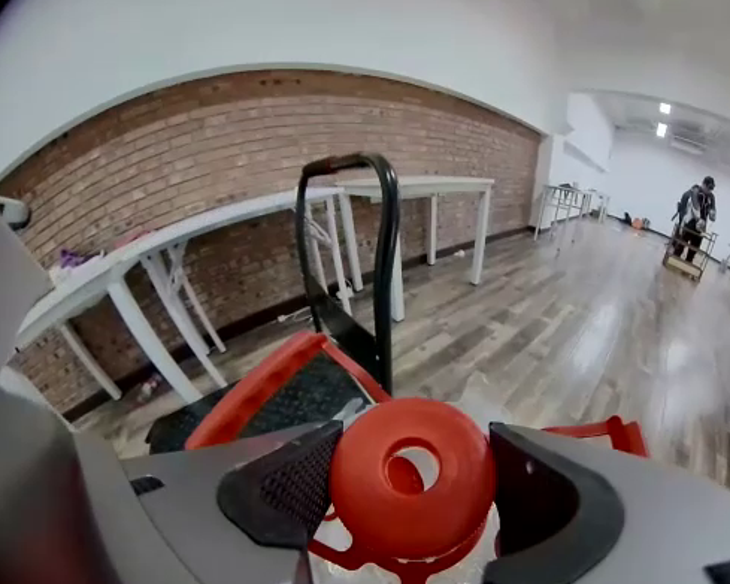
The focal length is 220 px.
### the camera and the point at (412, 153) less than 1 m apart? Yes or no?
No.

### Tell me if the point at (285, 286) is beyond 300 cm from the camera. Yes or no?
No.

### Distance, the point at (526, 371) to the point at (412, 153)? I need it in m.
About 1.611 m.

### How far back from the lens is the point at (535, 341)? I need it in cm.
About 97.5 cm.

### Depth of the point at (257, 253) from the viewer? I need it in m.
About 1.318 m.

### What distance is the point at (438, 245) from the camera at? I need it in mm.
About 2005 mm.

